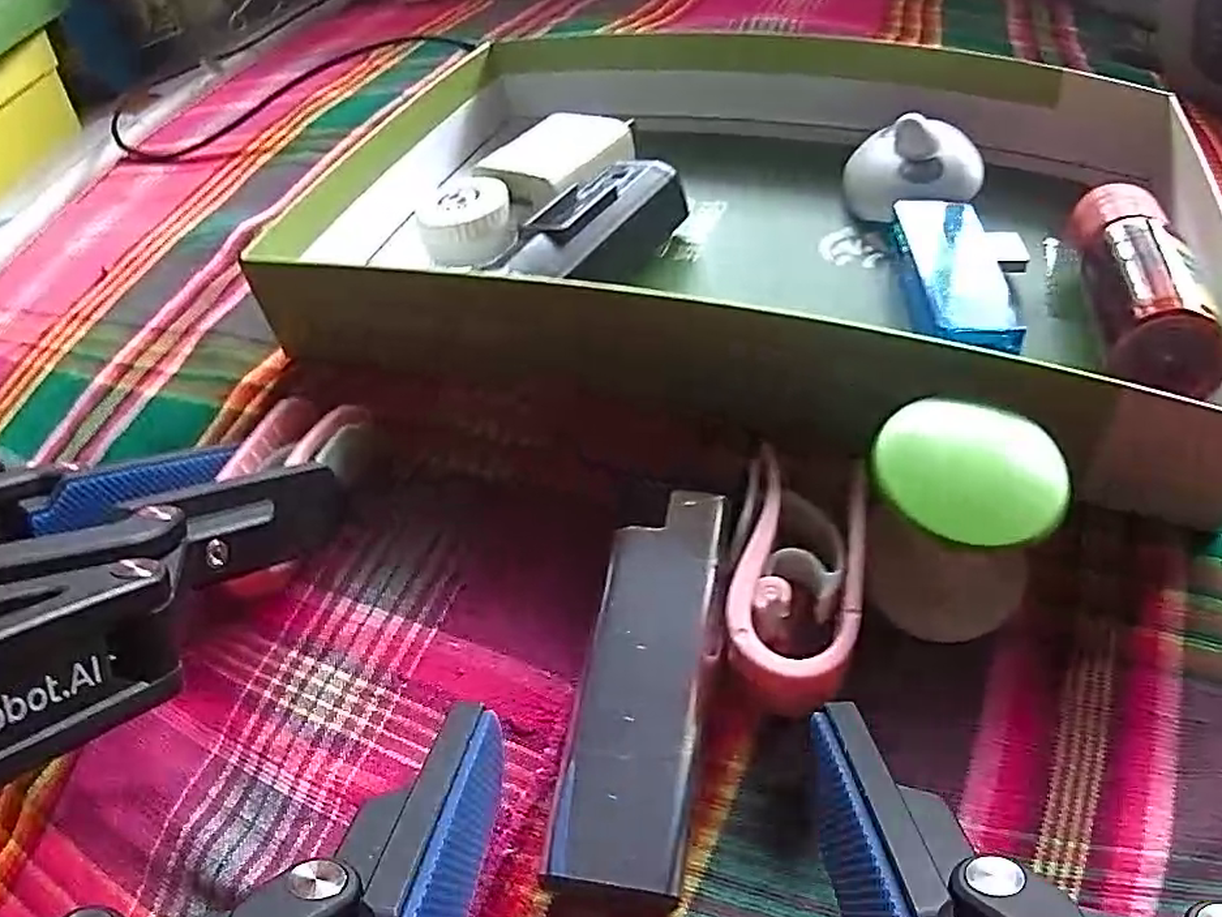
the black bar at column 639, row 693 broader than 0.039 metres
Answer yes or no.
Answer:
no
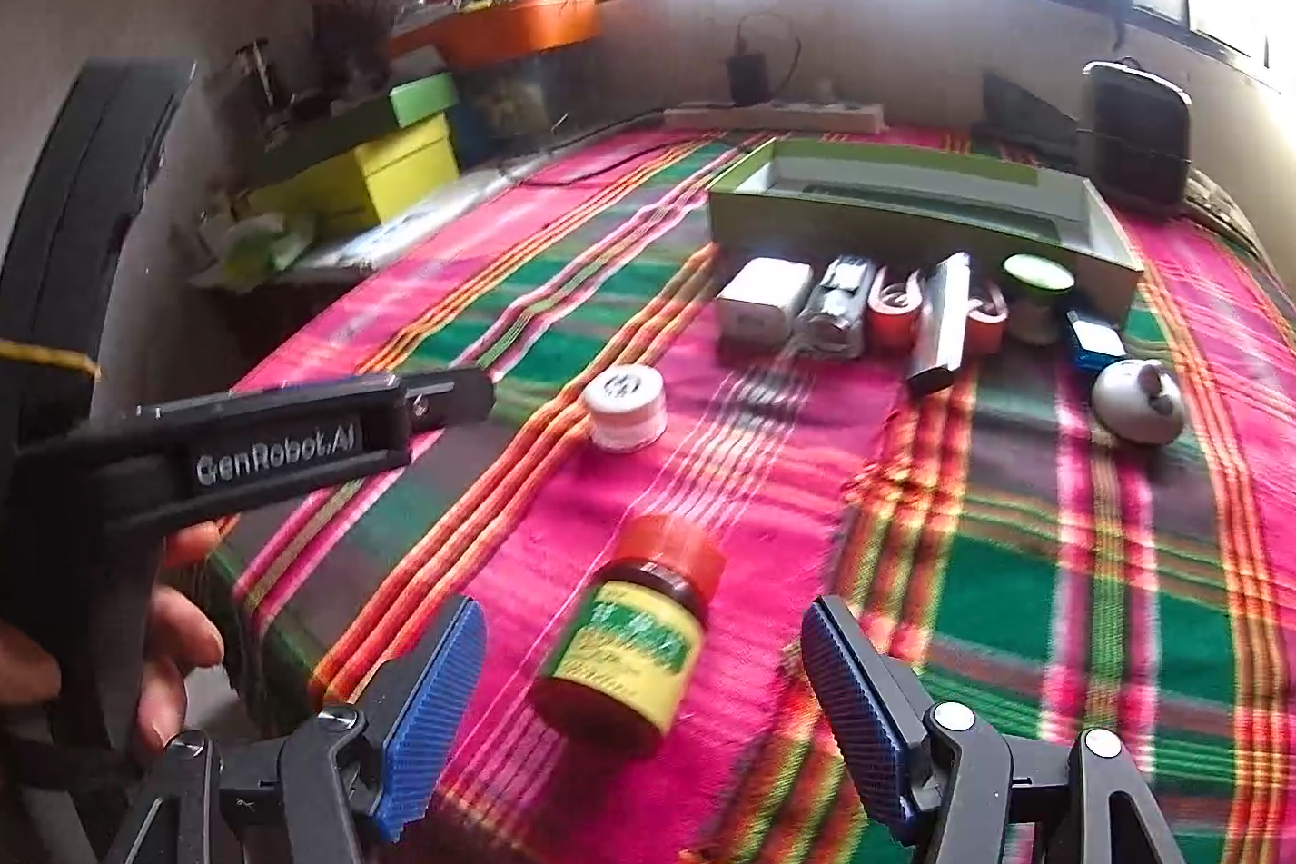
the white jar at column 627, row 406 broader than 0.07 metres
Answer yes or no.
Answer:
no
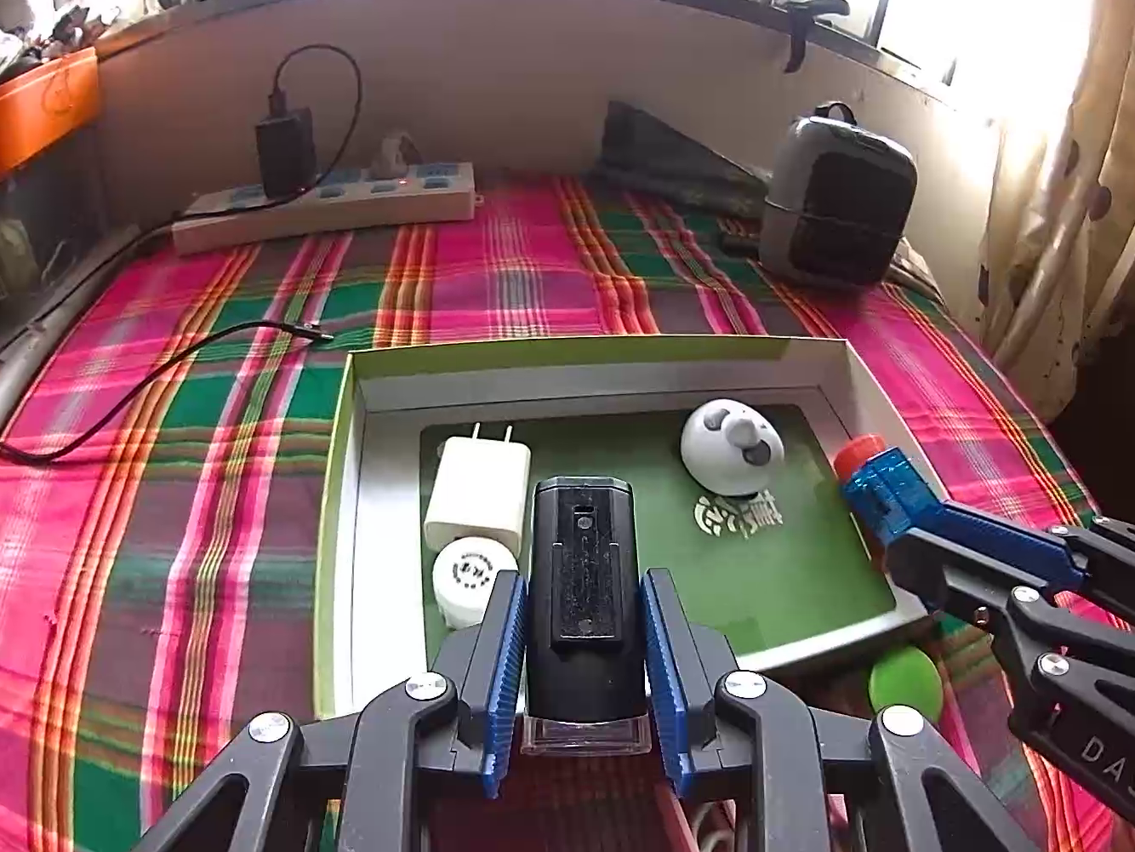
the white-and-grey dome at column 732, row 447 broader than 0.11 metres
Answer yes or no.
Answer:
no
